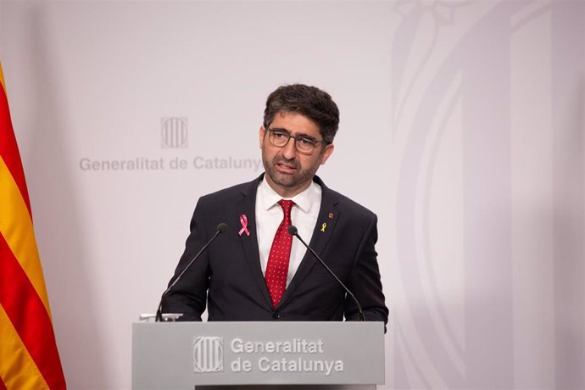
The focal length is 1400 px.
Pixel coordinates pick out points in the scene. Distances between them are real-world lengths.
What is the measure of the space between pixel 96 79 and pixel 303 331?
4.64 metres

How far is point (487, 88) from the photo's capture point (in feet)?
26.8

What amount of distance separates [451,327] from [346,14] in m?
1.92

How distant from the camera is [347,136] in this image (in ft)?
26.6

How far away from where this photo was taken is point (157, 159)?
8.11 meters

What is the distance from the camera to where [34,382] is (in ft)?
22.1

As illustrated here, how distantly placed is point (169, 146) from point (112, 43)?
68cm

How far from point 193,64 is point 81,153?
825 mm

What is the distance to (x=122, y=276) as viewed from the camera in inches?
318

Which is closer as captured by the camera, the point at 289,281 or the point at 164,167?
the point at 289,281

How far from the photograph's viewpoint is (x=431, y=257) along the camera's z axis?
8.12m

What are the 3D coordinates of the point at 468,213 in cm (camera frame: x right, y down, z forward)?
(102, 11, 815)

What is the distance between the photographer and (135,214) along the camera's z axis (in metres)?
8.09

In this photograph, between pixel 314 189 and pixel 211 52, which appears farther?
pixel 211 52

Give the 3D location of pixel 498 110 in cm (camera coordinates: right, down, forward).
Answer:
(121, -49, 820)

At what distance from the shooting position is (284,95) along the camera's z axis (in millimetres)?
5602

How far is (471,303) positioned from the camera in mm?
8148

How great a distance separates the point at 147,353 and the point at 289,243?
71.7 inches

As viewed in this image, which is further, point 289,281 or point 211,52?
point 211,52

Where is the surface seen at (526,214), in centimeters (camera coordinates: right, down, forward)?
(137, 12, 819)

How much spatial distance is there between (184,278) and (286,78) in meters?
2.87
